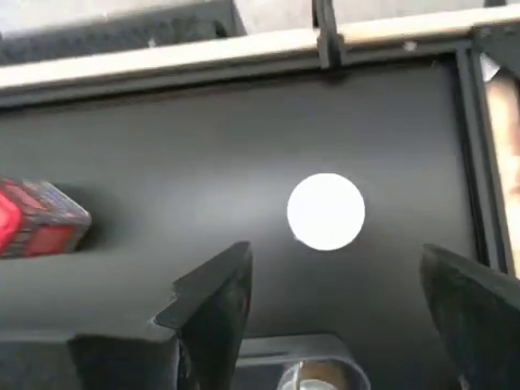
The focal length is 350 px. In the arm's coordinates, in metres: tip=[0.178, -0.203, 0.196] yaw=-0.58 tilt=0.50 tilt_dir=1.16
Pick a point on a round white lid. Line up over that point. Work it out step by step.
Round white lid: pixel (326, 211)
Where the gripper would land: (337, 249)
Offset right in the picture ≈ -0.007 m
Offset up in the picture ≈ 0.023 m
Picture right, in the arm's axes = (cos(yaw), sin(yaw)) = (cos(-0.58), sin(-0.58)) = (0.836, -0.548)
Picture up, in the arm's axes = (-sin(yaw), cos(yaw)) = (0.548, 0.836)
Move = offset right * picture right + offset up * picture up = -0.007 * (0.836, -0.548) + 0.023 * (0.548, 0.836) = (0.007, 0.023) m
Goal = tip + move = (0.178, -0.203) + (0.007, 0.023) = (0.185, -0.180) m
Distance to move = sqrt(0.007^2 + 0.023^2) = 0.024 m
Lined up before moving (within 0.02 m)? 0.024 >= 0.02, so no
